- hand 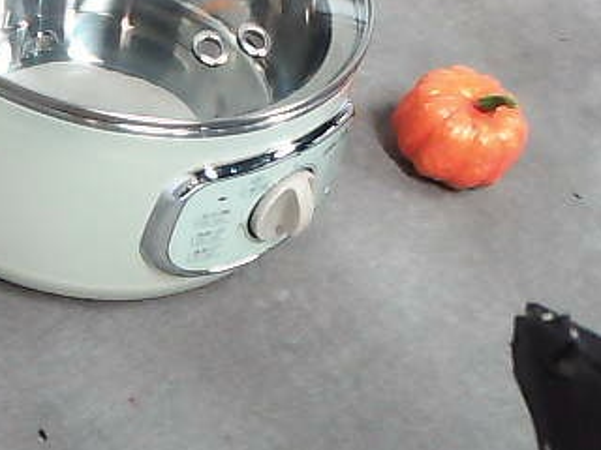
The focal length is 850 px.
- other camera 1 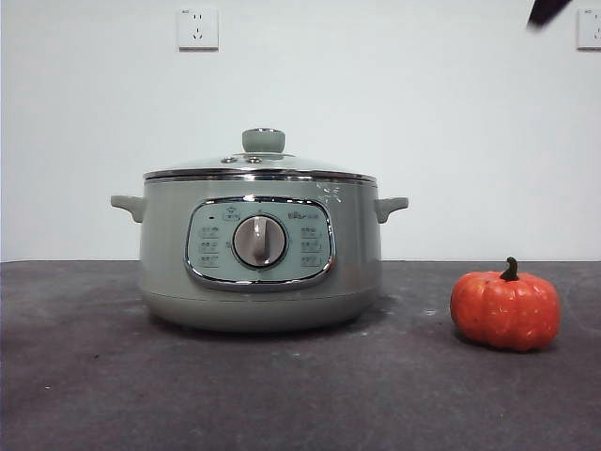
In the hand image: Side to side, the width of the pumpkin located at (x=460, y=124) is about 3.1 inches.
